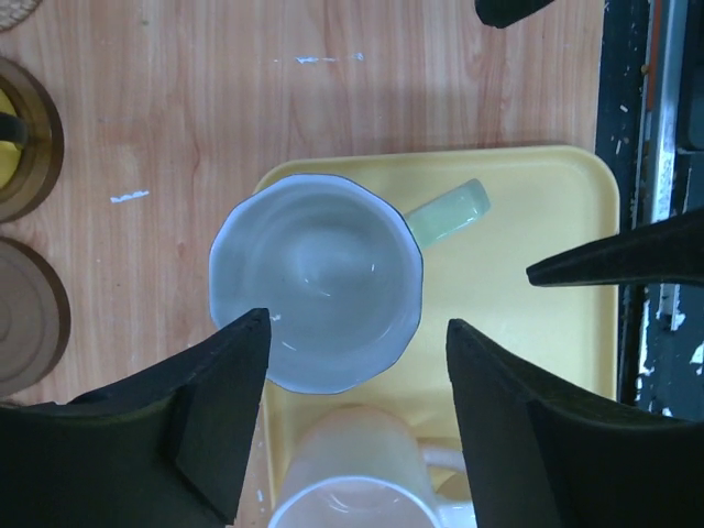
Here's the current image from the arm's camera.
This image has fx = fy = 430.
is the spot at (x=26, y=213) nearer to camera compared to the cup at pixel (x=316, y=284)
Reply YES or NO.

NO.

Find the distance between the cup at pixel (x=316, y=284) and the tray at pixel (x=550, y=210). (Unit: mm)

157 mm.

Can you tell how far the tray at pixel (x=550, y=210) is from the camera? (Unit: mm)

263 mm.

